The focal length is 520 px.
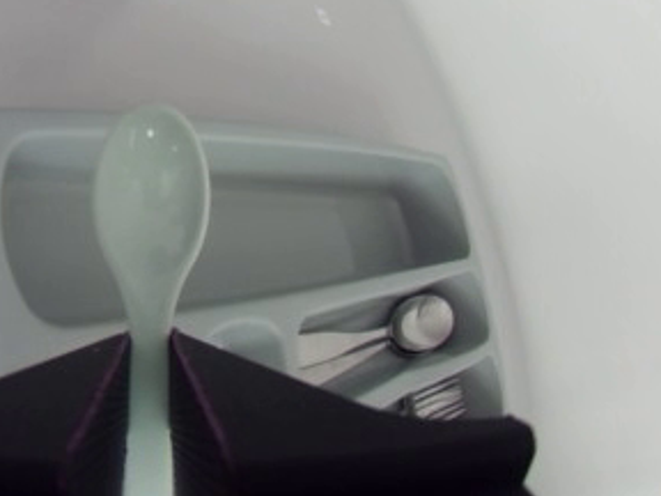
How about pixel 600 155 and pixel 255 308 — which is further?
pixel 600 155

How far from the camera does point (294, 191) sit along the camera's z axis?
0.33 m

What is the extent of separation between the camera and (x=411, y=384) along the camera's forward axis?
344 mm

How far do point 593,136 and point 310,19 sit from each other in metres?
0.40

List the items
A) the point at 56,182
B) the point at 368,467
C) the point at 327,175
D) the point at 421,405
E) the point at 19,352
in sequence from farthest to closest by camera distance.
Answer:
1. the point at 421,405
2. the point at 327,175
3. the point at 56,182
4. the point at 19,352
5. the point at 368,467

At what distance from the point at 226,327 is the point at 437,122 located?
49.0 centimetres

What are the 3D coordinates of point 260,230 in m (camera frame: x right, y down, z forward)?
(-0.040, -0.010, 0.300)

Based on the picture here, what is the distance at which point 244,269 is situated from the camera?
28.0cm

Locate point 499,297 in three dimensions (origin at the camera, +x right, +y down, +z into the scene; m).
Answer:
(0.215, 0.062, 0.631)

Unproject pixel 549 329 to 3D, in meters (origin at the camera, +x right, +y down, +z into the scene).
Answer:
(0.304, 0.110, 0.661)

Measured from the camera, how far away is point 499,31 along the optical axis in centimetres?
64.4

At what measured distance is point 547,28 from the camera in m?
0.61

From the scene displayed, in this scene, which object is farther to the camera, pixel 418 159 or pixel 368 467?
pixel 418 159

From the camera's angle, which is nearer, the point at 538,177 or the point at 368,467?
the point at 368,467

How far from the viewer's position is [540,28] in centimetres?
61.2

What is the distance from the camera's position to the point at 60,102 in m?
0.22

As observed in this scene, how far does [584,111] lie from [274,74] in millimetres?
445

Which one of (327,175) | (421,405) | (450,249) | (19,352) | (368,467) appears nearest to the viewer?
(368,467)

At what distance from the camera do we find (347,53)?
0.48m

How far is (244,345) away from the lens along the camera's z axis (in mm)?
223

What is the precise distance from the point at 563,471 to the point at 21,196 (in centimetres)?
75.2

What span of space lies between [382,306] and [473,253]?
0.10 meters

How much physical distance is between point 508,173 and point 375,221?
1.121 feet
